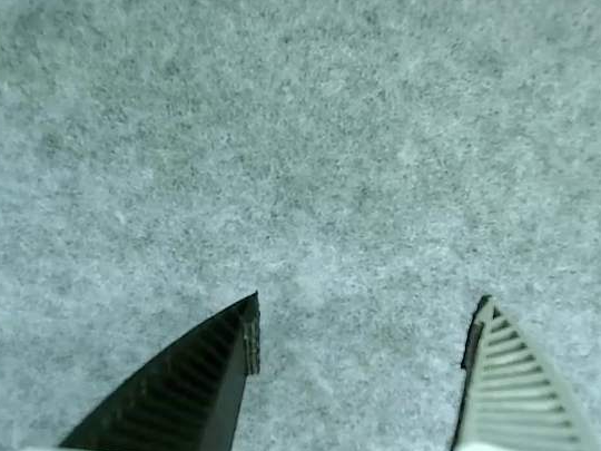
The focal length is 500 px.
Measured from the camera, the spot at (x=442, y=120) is 5.7 inches away.
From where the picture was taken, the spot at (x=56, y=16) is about 5.0 inches away.
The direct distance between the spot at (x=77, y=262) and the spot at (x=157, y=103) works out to 1.9 inches.
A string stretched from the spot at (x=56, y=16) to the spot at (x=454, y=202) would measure 4.6 inches.
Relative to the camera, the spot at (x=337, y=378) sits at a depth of 6.1 inches.
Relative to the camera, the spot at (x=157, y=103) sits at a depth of 5.3 inches.
